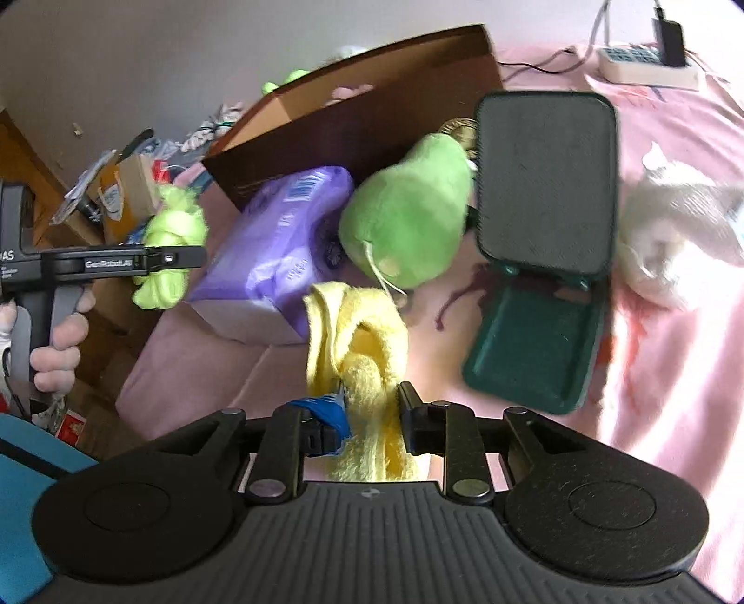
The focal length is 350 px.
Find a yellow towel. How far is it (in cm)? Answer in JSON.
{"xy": [358, 353], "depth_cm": 13.4}
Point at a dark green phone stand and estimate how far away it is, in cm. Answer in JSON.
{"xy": [540, 298], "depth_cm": 19.5}
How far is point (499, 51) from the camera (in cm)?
51.6
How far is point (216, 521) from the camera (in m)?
0.04
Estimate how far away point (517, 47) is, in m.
0.50
